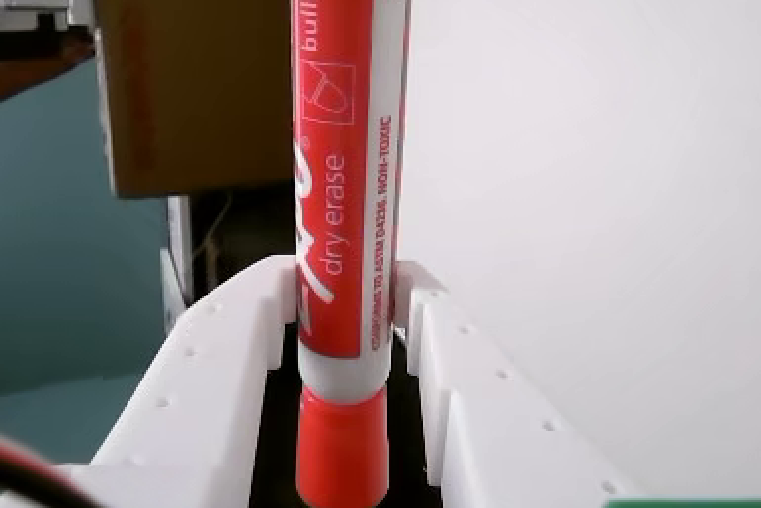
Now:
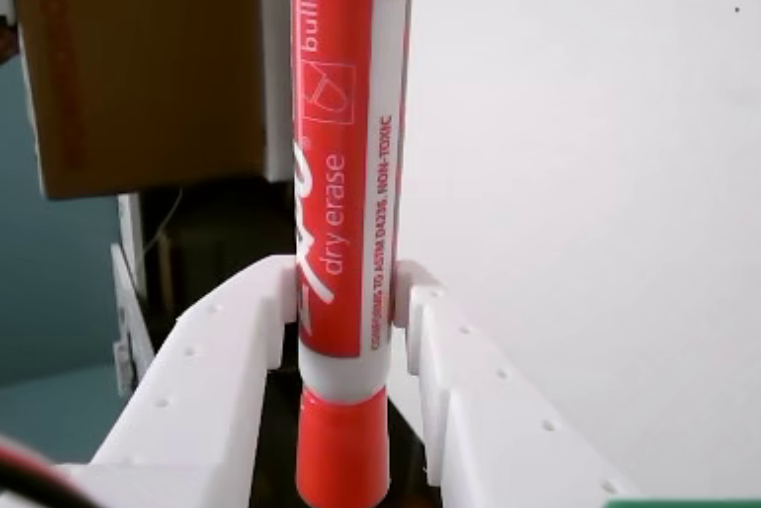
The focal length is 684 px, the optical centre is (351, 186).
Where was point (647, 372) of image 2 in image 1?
[695, 361]
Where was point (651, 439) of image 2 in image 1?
[698, 425]
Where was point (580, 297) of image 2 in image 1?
[631, 291]
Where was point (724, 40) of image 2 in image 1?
out of view
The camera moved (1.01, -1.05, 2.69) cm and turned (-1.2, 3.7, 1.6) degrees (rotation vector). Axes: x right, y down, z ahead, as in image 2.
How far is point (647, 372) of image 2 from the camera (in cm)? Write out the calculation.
Match in image 1: (695, 361)
Lens distortion: small
Corrected for the turn = (695, 361) rotated by (1.2, -3.7, -1.6) degrees = (644, 332)
Shift in y = 332 - 372 = -40 px
Pixels from centre = 332 - 186 = 146 px
Depth = (focal length * move down - pixels from centre * move ahead) / shift = (684 * (-1.05) - 146 * 2.69) / (-40) = (-718.2 - 392.74) / (-40) = -1110.94 / (-40) = 27.8 cm
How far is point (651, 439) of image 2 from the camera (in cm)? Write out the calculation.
Match in image 1: (698, 425)
Lens distortion: small
Corrected for the turn = (698, 425) rotated by (1.2, -3.7, -1.6) degrees = (648, 393)
Shift in y = 393 - 439 = -46 px
Pixels from centre = 393 - 186 = 207 px
Depth = (focal length * move down - pixels from centre * move ahead) / shift = (684 * (-1.05) - 207 * 2.69) / (-46) = (-718.2 - 556.83) / (-46) = -1275.03 / (-46) = 27.7 cm
